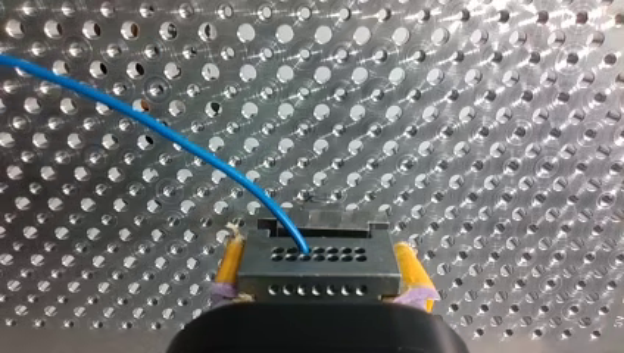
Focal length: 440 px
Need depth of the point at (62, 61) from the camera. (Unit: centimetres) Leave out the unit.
23.8
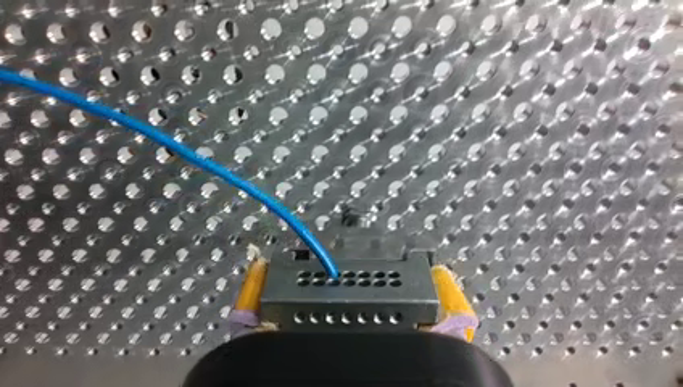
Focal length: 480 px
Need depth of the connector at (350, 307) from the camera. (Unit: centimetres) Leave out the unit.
12.5
